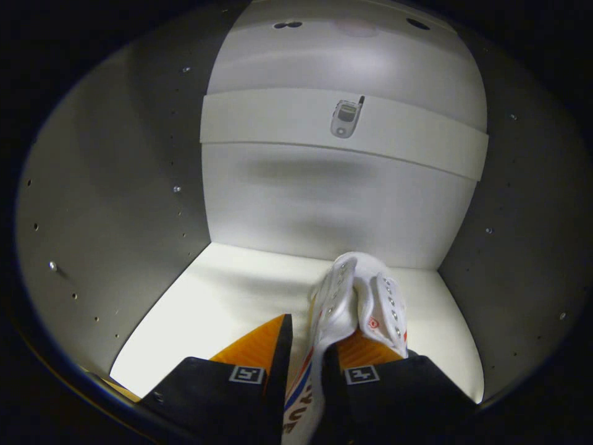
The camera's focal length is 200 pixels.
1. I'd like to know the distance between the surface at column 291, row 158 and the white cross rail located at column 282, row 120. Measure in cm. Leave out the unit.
5.0
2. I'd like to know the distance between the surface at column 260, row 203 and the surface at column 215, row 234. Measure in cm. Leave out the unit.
9.7
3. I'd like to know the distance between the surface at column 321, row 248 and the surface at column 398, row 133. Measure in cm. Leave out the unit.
18.8
